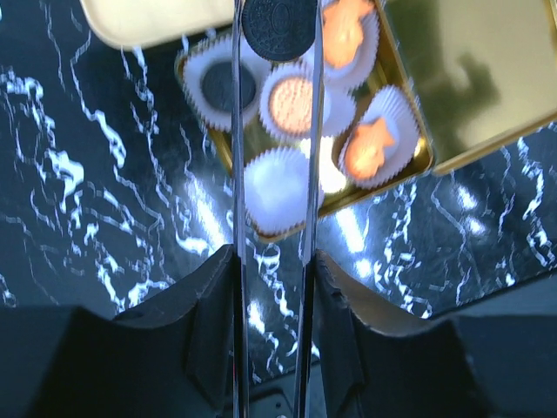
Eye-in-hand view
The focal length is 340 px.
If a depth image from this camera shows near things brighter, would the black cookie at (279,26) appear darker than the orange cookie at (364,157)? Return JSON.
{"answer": "no"}

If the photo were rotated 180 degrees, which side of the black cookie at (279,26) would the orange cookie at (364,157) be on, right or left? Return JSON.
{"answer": "left"}

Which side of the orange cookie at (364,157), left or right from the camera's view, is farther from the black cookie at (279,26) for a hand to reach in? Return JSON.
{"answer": "right"}

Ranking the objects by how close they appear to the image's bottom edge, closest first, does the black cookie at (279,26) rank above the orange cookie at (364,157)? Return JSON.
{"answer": "no"}

